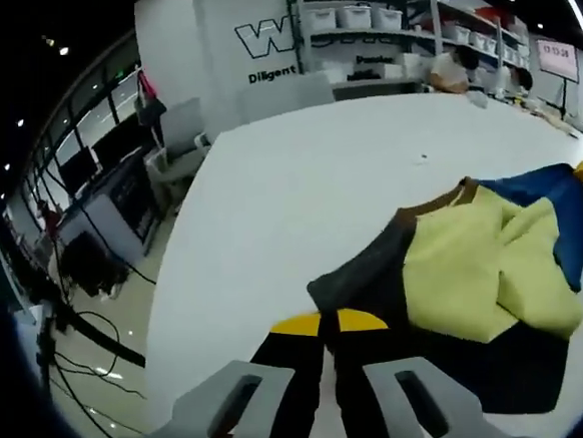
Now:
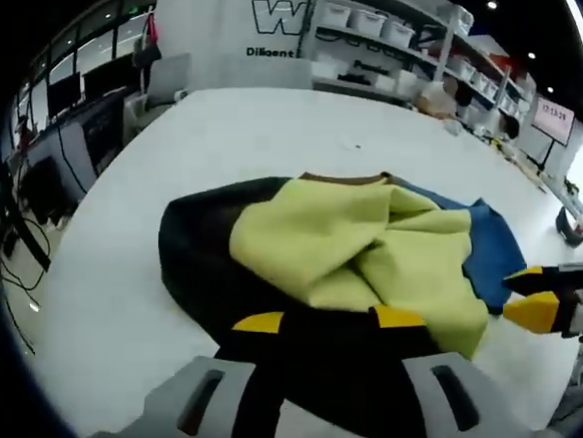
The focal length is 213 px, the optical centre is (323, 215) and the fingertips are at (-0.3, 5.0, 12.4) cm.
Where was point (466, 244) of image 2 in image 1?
[553, 230]
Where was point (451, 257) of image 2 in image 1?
[547, 251]
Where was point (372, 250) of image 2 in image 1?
[501, 273]
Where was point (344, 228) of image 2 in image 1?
[480, 262]
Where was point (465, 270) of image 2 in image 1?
[556, 256]
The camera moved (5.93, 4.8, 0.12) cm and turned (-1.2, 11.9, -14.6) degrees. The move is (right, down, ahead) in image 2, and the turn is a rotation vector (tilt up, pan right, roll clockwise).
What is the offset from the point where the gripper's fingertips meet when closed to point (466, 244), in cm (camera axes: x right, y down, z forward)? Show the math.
Match in image 1: (553, 230)
Lens distortion: too large to triangulate
Depth by eye: about 19.6 cm
Right of the camera: about 15.9 cm
Down from the camera: about 3.2 cm
Offset = (right, down, depth) - fingertips = (15.9, 3.2, 19.6) - (-0.3, 5.0, 12.4) = (16.2, -1.8, 7.2) cm
Between the fingers? no
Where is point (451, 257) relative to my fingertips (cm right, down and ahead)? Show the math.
Match in image 1: (547, 251)
Lens distortion: too large to triangulate
Depth by eye: about 17.3 cm
Right of the camera: about 12.2 cm
Down from the camera: about 4.0 cm
Offset = (right, down, depth) - fingertips = (12.2, 4.0, 17.3) - (-0.3, 5.0, 12.4) = (12.5, -1.0, 4.9) cm
Between the fingers? no
